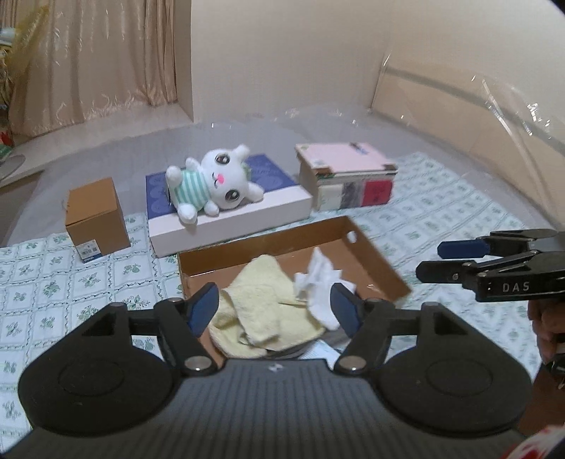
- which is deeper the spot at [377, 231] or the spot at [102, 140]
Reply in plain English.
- The spot at [102, 140] is further away.
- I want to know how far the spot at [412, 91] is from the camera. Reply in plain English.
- Estimated at 4.4 feet.
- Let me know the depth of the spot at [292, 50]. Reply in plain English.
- Around 4.0 feet.
